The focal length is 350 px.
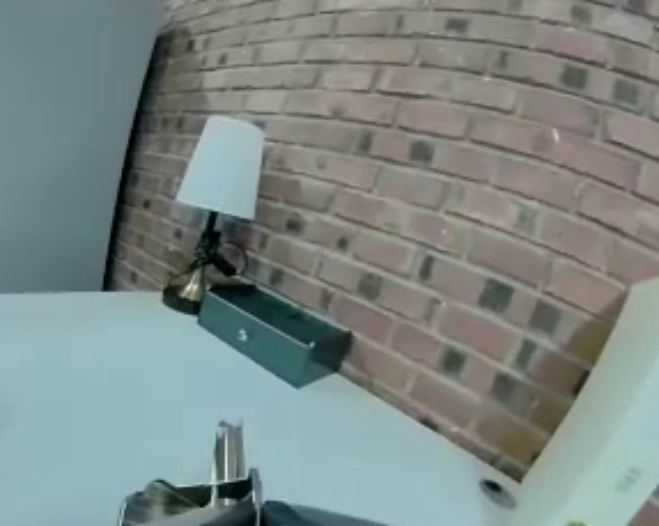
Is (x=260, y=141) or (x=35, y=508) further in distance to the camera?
(x=260, y=141)

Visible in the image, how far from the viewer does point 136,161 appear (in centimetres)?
98.3

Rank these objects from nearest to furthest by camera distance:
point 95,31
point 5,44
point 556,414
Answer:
point 556,414 < point 5,44 < point 95,31

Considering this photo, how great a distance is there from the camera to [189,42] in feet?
2.944

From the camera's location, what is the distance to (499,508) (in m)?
0.362

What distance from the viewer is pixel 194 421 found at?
0.332m

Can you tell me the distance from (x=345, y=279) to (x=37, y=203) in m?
0.798

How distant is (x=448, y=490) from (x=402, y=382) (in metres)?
0.202

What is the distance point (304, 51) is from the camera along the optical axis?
702mm

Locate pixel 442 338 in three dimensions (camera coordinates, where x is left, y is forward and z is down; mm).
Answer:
(-178, 534, 113)

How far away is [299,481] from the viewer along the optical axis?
0.304m

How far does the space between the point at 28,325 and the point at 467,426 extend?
0.682m

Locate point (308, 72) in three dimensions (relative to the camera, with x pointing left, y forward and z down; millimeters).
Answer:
(31, 692, -391)

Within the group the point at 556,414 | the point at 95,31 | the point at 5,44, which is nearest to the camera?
the point at 556,414

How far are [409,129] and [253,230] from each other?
1.189 ft

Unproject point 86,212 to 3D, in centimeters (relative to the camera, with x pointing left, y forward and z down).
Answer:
(67.0, 83.5, -16.8)

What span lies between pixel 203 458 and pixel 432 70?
0.662 m

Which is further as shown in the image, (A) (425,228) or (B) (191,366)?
(A) (425,228)

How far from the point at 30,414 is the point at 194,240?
62.7 centimetres

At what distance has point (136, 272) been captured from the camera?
0.950 metres

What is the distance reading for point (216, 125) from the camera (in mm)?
621

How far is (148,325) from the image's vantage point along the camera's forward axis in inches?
20.57

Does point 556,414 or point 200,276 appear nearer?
point 556,414
